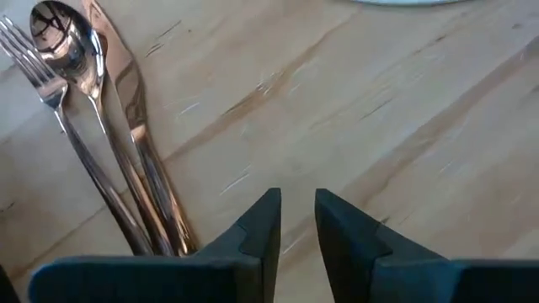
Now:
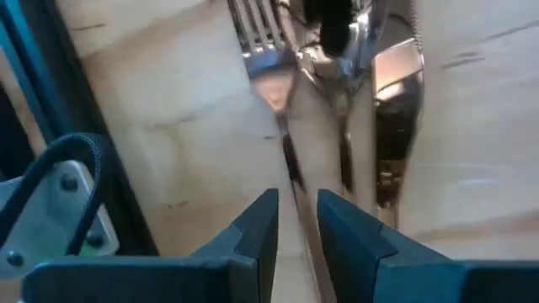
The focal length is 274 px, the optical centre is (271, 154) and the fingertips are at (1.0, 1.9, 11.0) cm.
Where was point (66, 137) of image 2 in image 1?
out of view
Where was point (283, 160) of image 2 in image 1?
[70, 144]
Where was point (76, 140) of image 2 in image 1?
out of view
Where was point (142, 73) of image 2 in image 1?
out of view
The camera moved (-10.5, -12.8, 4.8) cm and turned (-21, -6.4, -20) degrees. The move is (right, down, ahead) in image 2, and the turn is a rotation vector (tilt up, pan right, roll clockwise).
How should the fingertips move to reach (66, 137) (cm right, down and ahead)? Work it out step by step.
Match in image 1: out of view, so can't triangulate
Depth by eye ≈ 13.6 cm
Right of the camera ≈ -10.4 cm
Down from the camera ≈ -0.8 cm
Offset = (right, down, depth) - fingertips = (-10.4, -0.8, 13.6) - (1.0, 1.9, 11.0) = (-11.4, -2.7, 2.6) cm
Would the fingertips close on that exact spot? no
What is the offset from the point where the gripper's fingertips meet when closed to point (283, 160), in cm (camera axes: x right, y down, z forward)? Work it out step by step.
Match in image 1: (70, 144)
Lens distortion: small
With the camera's turn undone = (70, 144) rotated by (21, 6.4, 20) degrees = (125, -26)
Disparity in y = -26 - 160 = -186 px
Pixels from centre = -26 - 154 = -180 px
Depth = (focal length · move down - pixels from centre · move ahead) / disparity = (274 · (-12.8) - (-180) · 4.8) / (-186) = (-3507.2 - (-864)) / (-186) = -2643.2 / (-186) = 14.2 cm
Right of the camera = (x - centre x) · depth / focal length = (283 - 271) · 14.2 / 274 = 0.6 cm
Down from the camera = (y - centre y) · depth / focal length = (160 - 154) · 14.2 / 274 = 0.3 cm
Offset = (right, down, depth) - fingertips = (0.6, 0.3, 14.2) - (1.0, 1.9, 11.0) = (-0.4, -1.6, 3.2) cm
Would the fingertips close on that exact spot? no
